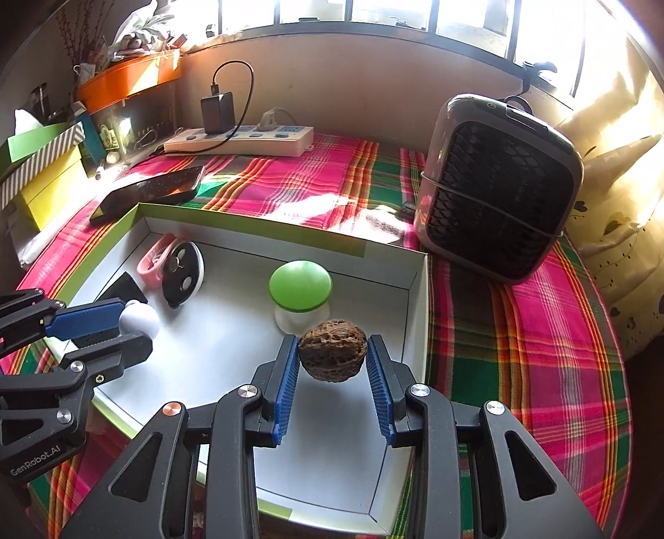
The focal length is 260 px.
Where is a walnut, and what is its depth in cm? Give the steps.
Position in the image: (333, 348)
Edge pixels: (298, 351), (366, 351)
Size in pixels = 366 − 298 = 68 px
Real size ≈ 2.9 cm
Depth = focal length × real size ÷ size in pixels = 260 × 2.9 ÷ 68 = 11.1 cm
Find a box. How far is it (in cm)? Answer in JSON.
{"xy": [333, 474], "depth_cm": 9.5}
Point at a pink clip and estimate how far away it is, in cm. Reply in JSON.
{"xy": [150, 266], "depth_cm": 16.0}
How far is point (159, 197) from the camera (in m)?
0.223
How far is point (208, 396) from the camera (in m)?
0.116
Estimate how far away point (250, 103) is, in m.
0.403
